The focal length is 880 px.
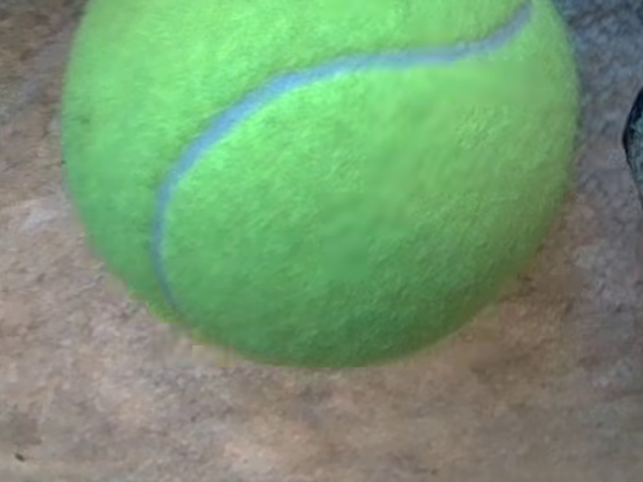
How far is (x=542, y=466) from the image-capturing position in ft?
0.837

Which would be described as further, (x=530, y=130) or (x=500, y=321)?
(x=500, y=321)

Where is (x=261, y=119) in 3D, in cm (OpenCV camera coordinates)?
(-0.6, -1.3, 9.1)

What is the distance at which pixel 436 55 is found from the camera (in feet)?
0.303

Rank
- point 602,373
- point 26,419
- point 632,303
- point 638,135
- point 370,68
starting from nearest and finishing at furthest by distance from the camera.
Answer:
point 370,68 < point 638,135 < point 632,303 < point 602,373 < point 26,419

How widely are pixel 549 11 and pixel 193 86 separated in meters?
0.044

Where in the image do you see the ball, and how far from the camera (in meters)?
[318, 112], 0.091 meters

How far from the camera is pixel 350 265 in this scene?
10.1cm

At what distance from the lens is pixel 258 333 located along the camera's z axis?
0.364 ft

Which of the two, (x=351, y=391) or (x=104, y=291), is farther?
(x=351, y=391)

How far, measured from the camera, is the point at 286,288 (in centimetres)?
10.4

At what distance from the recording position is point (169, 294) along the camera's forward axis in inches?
4.28

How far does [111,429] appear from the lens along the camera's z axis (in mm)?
254

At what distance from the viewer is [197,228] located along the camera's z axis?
9.9cm

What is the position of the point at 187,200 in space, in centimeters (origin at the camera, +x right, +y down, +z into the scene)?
(-1.5, -0.5, 9.7)

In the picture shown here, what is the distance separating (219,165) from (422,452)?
0.577 ft

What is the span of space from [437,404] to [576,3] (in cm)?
12.3
